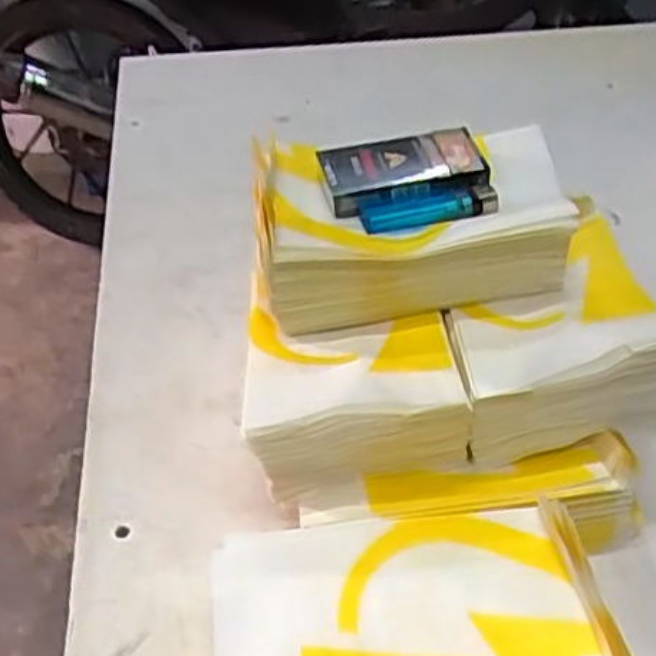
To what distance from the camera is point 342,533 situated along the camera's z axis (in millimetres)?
424

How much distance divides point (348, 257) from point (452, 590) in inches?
7.78

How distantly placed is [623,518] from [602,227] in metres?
0.204

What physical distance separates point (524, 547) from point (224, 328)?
34.4 cm

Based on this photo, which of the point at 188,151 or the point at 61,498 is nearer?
the point at 188,151

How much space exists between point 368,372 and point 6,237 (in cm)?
210.9

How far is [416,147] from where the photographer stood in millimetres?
533

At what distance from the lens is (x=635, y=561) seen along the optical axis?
45.4 cm

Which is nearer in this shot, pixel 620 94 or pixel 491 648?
pixel 491 648

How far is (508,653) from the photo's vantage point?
354 mm

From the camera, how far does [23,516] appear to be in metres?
1.462

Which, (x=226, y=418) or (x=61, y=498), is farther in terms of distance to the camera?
(x=61, y=498)

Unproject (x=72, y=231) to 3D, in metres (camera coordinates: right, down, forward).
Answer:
(-0.643, -0.231, 2.282)

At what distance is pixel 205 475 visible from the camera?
53.6cm

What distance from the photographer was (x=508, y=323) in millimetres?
492

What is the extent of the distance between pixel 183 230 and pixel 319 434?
0.426m

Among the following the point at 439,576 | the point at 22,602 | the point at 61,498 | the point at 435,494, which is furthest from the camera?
the point at 61,498

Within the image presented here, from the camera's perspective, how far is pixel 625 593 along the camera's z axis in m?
0.435

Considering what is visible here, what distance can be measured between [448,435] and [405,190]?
0.152 meters

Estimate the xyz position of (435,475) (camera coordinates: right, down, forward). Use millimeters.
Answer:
(63, 87, 467)

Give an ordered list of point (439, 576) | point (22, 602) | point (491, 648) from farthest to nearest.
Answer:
point (22, 602), point (439, 576), point (491, 648)

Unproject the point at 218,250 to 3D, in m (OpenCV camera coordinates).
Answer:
(-0.093, -0.065, 0.765)

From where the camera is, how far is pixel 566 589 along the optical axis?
1.242 feet
